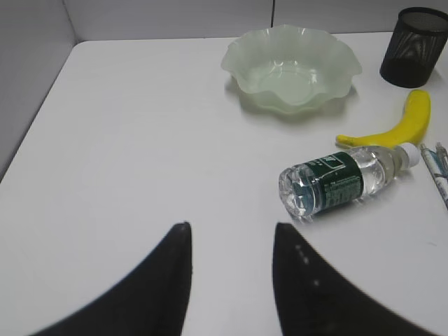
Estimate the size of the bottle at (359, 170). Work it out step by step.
Real span ≈ 18.1 cm
Endpoints: (280, 197), (419, 151)
Span in pixels = √((419 - 280)² + (197 - 151)²) = 146 px
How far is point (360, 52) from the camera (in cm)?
65.0
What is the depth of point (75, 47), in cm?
67.9
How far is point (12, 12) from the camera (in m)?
0.485
